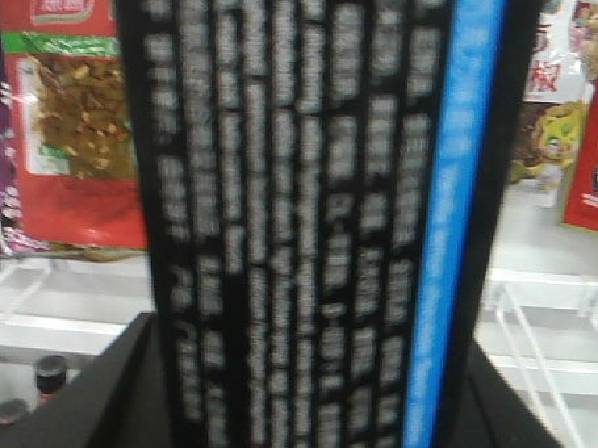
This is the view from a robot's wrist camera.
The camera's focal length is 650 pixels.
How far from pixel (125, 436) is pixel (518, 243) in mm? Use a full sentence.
The distance of pixel (518, 243) from pixel (125, 436) is about 555 mm.
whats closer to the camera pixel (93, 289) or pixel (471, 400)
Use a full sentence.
Of pixel (93, 289) and pixel (471, 400), nearest the camera position is pixel (471, 400).
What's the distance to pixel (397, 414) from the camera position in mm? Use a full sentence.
Pixel (397, 414) sits 67 mm from the camera.
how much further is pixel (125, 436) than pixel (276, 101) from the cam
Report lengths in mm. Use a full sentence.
Along the depth axis, pixel (125, 436) lies beyond pixel (276, 101) by 30 mm.
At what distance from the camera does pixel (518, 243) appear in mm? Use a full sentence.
From the viewpoint of this photo, pixel (518, 243) is 592 mm away.
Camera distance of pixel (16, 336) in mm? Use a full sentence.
The camera sees pixel (16, 336) at a depth of 650 mm.
